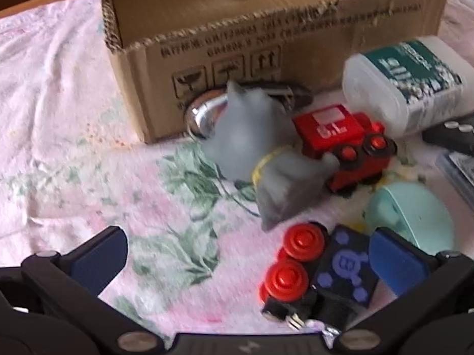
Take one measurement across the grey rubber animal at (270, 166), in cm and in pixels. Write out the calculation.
Real size ≈ 6.7 cm
Endpoints: (219, 117), (311, 205)
Size in pixels = √((311 − 219)² + (205 − 117)²) = 127 px
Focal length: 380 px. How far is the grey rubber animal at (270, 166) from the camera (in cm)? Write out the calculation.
Distance = focal length × real size / size in pixels = 380 × 6.7 / 127 = 20.0 cm
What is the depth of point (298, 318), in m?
0.15
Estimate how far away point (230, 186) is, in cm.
22.3
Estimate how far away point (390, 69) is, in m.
0.23
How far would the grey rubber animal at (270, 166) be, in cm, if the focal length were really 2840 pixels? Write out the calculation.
Distance = focal length × real size / size in pixels = 2840 × 6.7 / 127 = 149.8 cm
